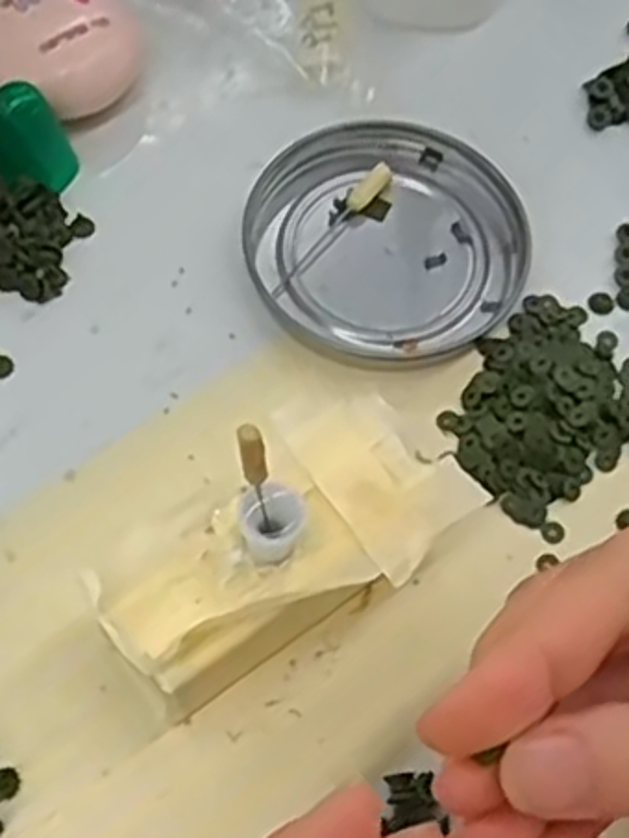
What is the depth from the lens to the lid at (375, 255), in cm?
29.8
